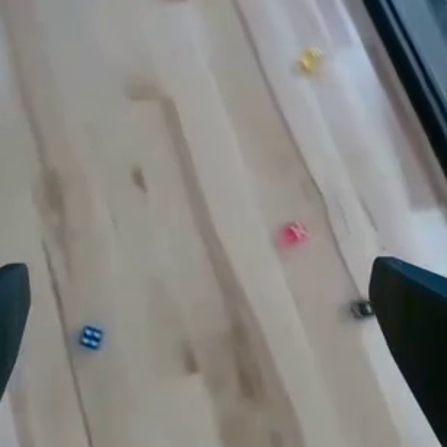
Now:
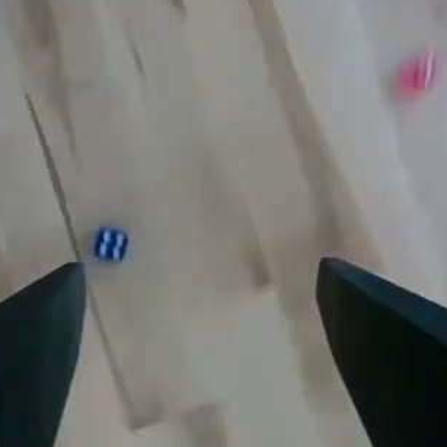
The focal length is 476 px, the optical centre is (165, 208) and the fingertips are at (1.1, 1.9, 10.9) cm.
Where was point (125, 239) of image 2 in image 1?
[100, 334]
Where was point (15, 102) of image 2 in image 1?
[33, 246]
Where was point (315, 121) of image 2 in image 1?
[227, 261]
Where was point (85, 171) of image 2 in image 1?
[76, 289]
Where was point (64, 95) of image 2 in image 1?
[65, 241]
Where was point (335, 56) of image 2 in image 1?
[240, 219]
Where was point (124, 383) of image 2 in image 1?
[93, 444]
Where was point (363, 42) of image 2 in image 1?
[258, 211]
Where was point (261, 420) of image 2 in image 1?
out of view
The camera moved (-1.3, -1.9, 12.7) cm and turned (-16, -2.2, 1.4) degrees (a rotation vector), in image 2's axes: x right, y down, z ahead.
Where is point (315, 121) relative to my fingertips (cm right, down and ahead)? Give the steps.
In image 1: (227, 261)
Lens distortion: small
Corrected for the turn = (227, 261) rotated by (16, 2.2, -1.4) degrees = (246, 125)
Parallax in x = 246 - 315 = -69 px
Pixels from centre = 246 - 165 = 81 px
Depth = (focal length · move right - pixels from centre · move ahead) / parallax = (476 · (-1.3) - 81 · 12.7) / (-69) = (-618.8 - 1028.7) / (-69) = -1647.5 / (-69) = 23.9 cm
Right of the camera = (x - centre x) · depth / focal length = (315 - 165) · 23.9 / 476 = 7.5 cm
Down from the camera = (y - centre y) · depth / focal length = (121 - 208) · 23.9 / 476 = -4.4 cm
Offset = (right, down, depth) - fingertips = (7.5, -4.4, 23.9) - (1.1, 1.9, 10.9) = (6.4, -6.3, 13.0) cm
Between the fingers? no
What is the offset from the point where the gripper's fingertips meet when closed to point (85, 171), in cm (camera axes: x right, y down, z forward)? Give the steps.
In image 1: (76, 289)
Lens distortion: small, but there's too little parallax to triangulate reliably
Estimated depth ≈ 22.6 cm
Right of the camera = (x - centre x) · depth / focal length = (85 - 165) · 22.6 / 476 = -3.8 cm
Down from the camera = (y - centre y) · depth / focal length = (171 - 208) · 22.6 / 476 = -1.8 cm
Offset = (right, down, depth) - fingertips = (-3.8, -1.8, 22.6) - (1.1, 1.9, 10.9) = (-4.9, -3.7, 11.7) cm
Between the fingers? no
